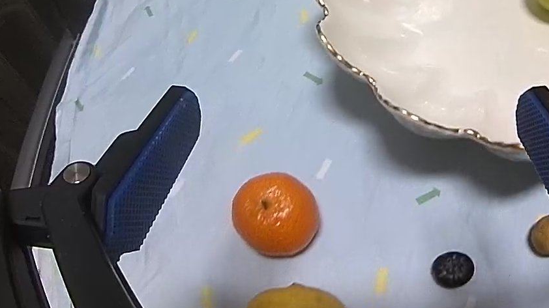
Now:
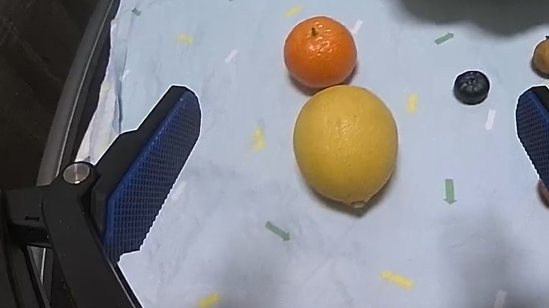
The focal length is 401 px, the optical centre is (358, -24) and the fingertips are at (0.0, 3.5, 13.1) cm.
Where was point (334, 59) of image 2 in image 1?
[288, 236]
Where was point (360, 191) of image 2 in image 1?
out of view
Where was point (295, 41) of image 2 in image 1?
[243, 206]
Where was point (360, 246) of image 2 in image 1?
out of view
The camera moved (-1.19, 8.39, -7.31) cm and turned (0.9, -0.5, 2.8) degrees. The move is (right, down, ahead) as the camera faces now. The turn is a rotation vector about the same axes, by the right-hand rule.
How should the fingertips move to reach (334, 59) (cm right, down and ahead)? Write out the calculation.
Match in image 1: (288, 236)
Lens distortion: too large to triangulate
Depth by eye ≈ 23.9 cm
Right of the camera = (x − centre x) × depth / focal length = (334 − 358) × 23.9 / 401 = -1.4 cm
Down from the camera = (y − centre y) × depth / focal length = (59 − (-24)) × 23.9 / 401 = 4.9 cm
From the fingertips = (right, down, depth) − fingertips = (-1.4, 4.9, 23.9) − (0.0, 3.5, 13.1) = (-1.4, 1.4, 10.8) cm
If I closed now, would that point be between the fingertips? no
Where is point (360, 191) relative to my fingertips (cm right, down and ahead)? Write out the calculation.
Match in image 1: out of view, so can't triangulate
Depth by eye ≈ 16.9 cm
Right of the camera ≈ 0.1 cm
Down from the camera ≈ 10.1 cm
From the fingertips = (right, down, depth) − fingertips = (0.1, 10.1, 16.9) − (0.0, 3.5, 13.1) = (0.1, 6.6, 3.8) cm
If I closed now, would that point be between the fingertips? no
